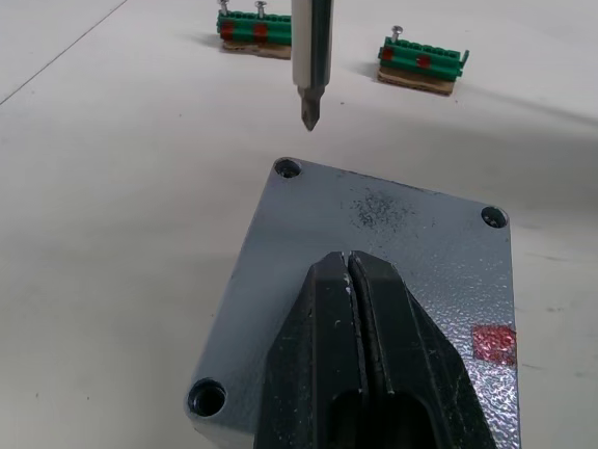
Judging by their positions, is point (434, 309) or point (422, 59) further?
point (422, 59)

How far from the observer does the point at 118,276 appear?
0.155 meters

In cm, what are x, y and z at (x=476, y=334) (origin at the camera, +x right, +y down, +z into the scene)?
(4.3, 2.7, 9.7)

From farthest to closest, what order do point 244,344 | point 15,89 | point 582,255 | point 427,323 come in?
point 15,89, point 582,255, point 244,344, point 427,323

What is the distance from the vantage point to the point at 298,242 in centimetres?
11.1

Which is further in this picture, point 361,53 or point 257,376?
point 361,53

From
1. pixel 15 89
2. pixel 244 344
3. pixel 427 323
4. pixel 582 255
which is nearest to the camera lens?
pixel 427 323

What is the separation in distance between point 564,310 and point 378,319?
0.130 metres

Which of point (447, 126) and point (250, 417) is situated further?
point (447, 126)

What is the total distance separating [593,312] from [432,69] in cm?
14.6

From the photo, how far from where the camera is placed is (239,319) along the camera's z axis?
0.097 m

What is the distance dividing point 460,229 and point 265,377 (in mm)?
77

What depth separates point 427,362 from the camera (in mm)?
61

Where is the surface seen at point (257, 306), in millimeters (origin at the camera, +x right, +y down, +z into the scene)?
(-10, 20, 99)

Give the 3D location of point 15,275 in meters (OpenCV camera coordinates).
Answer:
(-0.107, 0.019, 0.153)

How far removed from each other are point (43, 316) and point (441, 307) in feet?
0.443

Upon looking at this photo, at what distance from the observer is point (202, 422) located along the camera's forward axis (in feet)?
0.273

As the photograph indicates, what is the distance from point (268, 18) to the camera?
23.7cm

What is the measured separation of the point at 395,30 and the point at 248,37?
8.4 centimetres

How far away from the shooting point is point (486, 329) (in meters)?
0.098

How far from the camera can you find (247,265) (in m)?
0.106

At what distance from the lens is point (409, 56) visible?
0.228 m

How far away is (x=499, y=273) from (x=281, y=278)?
0.059 m
